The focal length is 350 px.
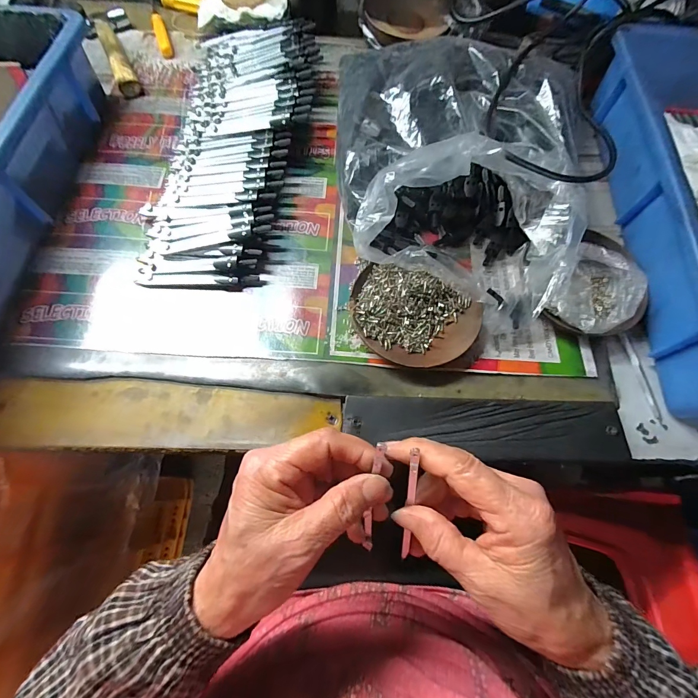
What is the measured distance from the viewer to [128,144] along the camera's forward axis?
0.39 m

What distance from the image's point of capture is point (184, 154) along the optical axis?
1.218ft

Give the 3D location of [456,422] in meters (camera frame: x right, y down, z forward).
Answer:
(0.087, 0.060, 0.283)

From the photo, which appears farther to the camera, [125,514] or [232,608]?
[125,514]

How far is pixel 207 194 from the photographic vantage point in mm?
344

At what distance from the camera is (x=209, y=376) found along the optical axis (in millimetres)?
289

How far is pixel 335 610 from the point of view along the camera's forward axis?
0.30 m

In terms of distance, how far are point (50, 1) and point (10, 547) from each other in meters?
0.69

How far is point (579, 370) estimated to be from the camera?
0.31 metres

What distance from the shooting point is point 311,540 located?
0.18 m

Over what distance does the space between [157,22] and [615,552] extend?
93.5cm

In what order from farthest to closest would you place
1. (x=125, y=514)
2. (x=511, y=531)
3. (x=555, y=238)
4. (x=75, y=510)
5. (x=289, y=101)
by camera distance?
(x=125, y=514), (x=75, y=510), (x=289, y=101), (x=555, y=238), (x=511, y=531)

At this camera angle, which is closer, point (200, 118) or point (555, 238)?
point (555, 238)

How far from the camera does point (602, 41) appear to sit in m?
0.40

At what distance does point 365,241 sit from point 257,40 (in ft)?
1.07

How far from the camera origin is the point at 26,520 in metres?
0.44

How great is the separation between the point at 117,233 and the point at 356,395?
0.29m

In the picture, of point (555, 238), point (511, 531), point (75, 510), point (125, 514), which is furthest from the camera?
point (125, 514)

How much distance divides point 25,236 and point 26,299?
0.06 m

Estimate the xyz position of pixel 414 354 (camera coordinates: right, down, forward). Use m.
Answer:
(0.056, 0.005, 0.301)

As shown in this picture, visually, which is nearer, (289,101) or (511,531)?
(511,531)

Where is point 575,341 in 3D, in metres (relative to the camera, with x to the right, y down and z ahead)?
(0.209, -0.007, 0.321)

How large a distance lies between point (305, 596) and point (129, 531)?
1.387ft
